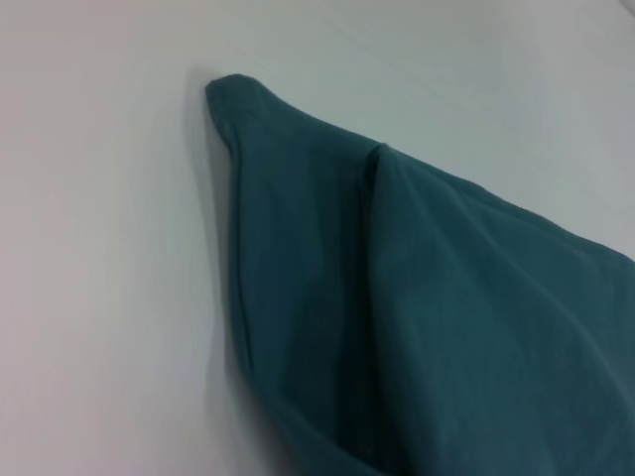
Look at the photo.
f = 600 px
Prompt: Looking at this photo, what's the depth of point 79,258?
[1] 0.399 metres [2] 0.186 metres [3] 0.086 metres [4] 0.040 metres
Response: 2

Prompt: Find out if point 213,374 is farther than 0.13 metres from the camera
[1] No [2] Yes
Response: 2

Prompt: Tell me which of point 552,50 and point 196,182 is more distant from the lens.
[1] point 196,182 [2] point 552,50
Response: 2

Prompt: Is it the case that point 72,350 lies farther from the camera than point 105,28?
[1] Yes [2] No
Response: 2

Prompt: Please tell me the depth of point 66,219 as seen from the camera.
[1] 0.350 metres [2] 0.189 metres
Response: 2

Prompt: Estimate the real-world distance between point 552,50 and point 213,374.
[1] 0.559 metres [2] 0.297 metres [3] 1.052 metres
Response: 1

